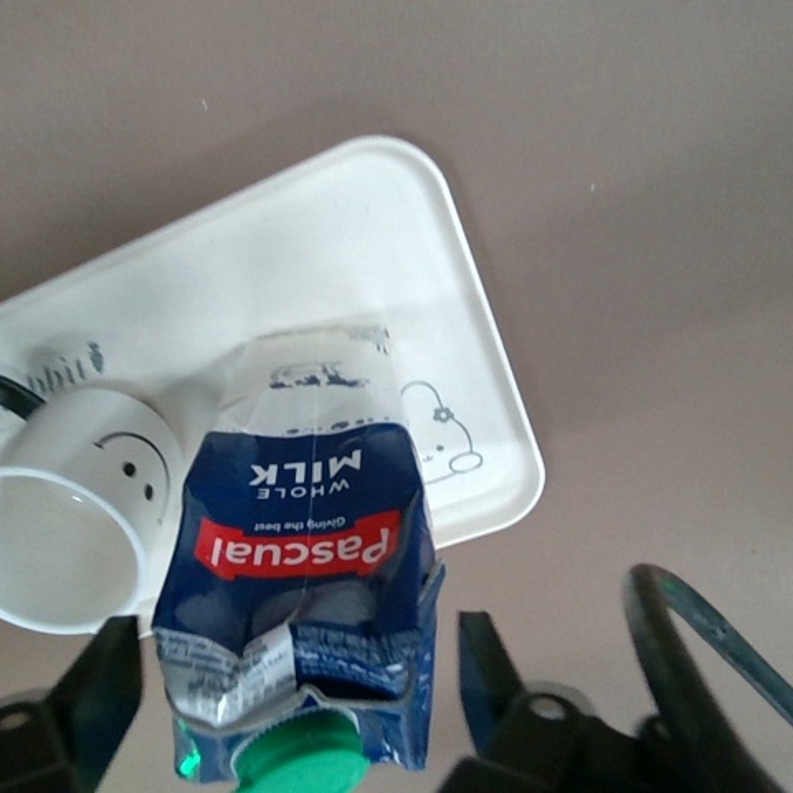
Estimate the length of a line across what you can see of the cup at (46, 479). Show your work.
Real span: about 10.7 cm
Opposite edges: (26, 626), (58, 394)
Span in the image = sqrt((58 - 26)^2 + (626 - 394)^2) = 234 px
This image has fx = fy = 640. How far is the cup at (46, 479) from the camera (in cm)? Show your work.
Distance = focal length * real span / span in the image = 640 * 10.7 / 234 = 29.3 cm
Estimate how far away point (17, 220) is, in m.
0.29
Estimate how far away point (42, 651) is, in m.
0.42
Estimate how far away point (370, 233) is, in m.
0.29
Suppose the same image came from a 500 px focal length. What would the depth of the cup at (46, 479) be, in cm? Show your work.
Distance = focal length * real span / span in the image = 500 * 10.7 / 234 = 22.9 cm
